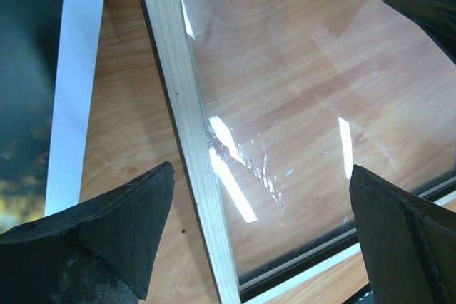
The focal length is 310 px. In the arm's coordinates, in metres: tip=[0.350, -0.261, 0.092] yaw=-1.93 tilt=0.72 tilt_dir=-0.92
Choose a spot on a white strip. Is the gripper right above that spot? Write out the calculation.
White strip: at (78, 54)
Spot straight below the gripper: (211, 128)
Gap right in the picture ≈ -0.075 m
Gap up in the picture ≈ 0.052 m
Picture right, in the arm's axes = (cos(yaw), sin(yaw)) = (cos(-1.93), sin(-1.93)) = (-0.352, -0.936)
Picture up, in the arm's axes = (-sin(yaw), cos(yaw)) = (0.936, -0.352)
Move = gap right × picture right + gap up × picture up = -0.075 × (-0.352, -0.936) + 0.052 × (0.936, -0.352) = (0.075, 0.052) m
Goal = tip + move = (0.350, -0.261) + (0.075, 0.052) = (0.425, -0.209) m
Distance to move = √(0.075² + 0.052²) = 0.091 m
Lined up (within 0.02 m)? 0.091 ≥ 0.02, so no
